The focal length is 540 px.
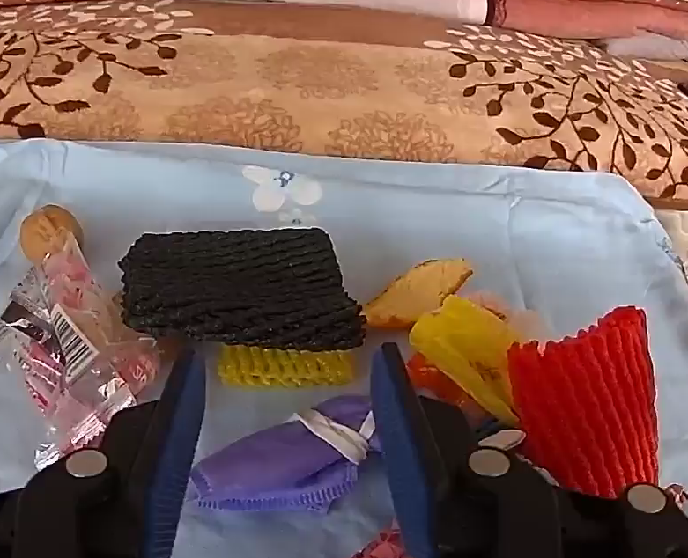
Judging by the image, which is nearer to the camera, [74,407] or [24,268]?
[74,407]

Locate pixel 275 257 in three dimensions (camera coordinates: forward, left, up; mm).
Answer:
(244, 31, 10)

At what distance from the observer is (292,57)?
1.504 ft

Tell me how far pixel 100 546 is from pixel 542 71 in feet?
1.828

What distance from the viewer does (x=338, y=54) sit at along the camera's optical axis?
473 mm

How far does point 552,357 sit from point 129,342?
0.145m

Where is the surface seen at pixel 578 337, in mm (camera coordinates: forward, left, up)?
(170, -79, -21)

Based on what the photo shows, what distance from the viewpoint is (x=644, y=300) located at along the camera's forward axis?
308 millimetres

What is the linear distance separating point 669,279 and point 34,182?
407 mm

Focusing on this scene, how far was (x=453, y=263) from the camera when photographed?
28.0cm

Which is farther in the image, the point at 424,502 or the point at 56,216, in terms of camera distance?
the point at 56,216

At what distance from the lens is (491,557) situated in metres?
0.064

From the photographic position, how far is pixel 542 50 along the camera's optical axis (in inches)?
22.40

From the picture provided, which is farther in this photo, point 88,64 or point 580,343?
point 88,64

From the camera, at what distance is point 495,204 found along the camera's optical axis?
34.2 centimetres

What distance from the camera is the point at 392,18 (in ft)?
1.816

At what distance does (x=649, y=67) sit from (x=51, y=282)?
759mm

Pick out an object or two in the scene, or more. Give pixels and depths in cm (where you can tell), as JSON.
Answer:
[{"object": "light blue cloth", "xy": [461, 205], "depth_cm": 33.7}, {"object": "red foam net", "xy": [588, 407]}, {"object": "black foam net", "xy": [241, 293]}, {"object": "purple face mask", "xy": [284, 464], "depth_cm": 17.8}, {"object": "yellow net", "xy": [284, 365]}, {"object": "brown leaf blanket", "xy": [196, 81], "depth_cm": 41.4}]
